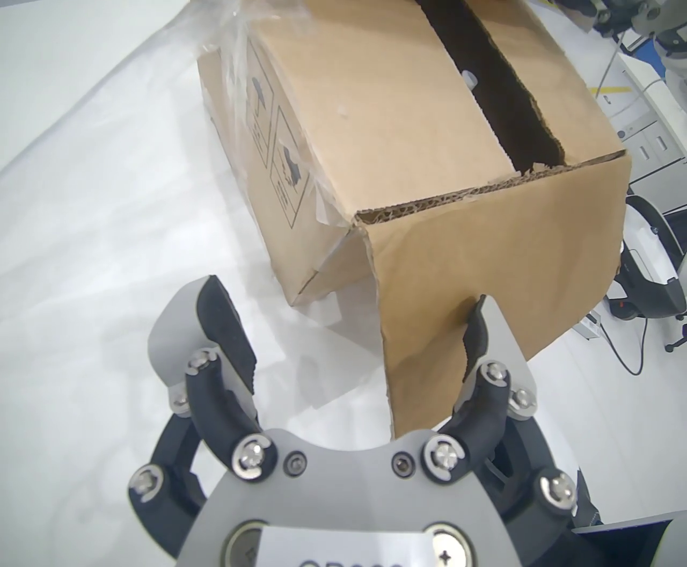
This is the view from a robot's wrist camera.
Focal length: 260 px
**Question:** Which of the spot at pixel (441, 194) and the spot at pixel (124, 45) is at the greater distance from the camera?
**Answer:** Probably the spot at pixel (124, 45).

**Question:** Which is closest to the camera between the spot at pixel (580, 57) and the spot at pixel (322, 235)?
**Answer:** the spot at pixel (322, 235)

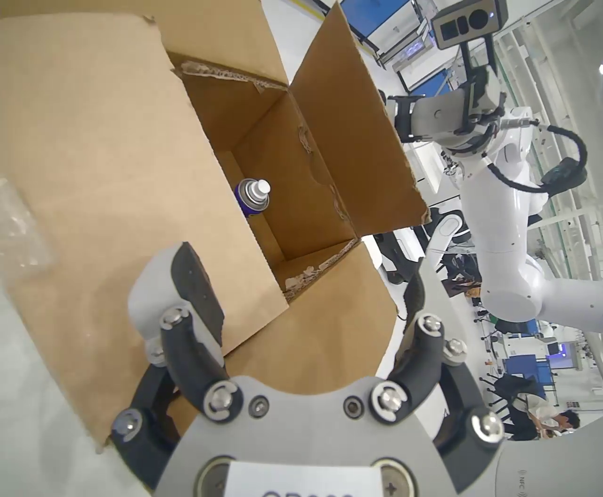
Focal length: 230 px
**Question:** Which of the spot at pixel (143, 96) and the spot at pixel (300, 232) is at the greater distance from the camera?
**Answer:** Probably the spot at pixel (300, 232).

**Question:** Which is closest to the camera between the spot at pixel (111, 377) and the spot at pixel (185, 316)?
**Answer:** the spot at pixel (185, 316)

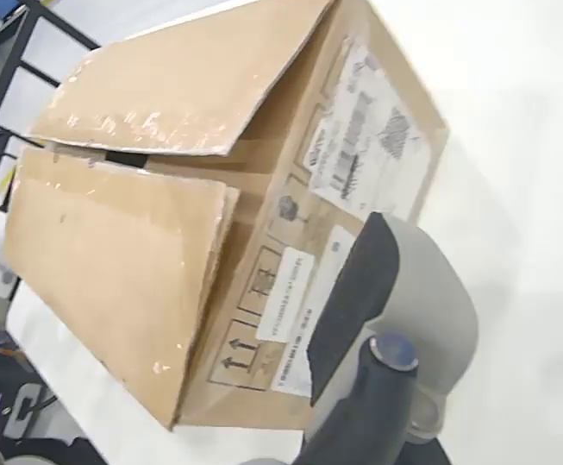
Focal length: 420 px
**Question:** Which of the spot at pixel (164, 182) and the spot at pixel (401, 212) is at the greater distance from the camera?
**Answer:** Probably the spot at pixel (401, 212).

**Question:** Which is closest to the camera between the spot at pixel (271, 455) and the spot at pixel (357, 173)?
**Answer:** the spot at pixel (357, 173)

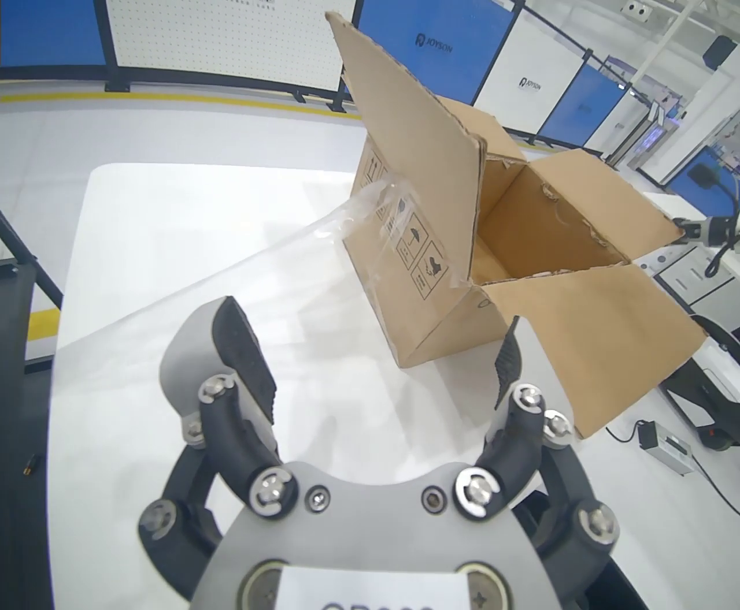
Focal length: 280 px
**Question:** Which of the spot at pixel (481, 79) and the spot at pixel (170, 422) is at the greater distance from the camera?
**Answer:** Probably the spot at pixel (481, 79).

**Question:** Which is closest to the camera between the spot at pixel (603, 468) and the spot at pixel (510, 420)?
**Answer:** the spot at pixel (510, 420)

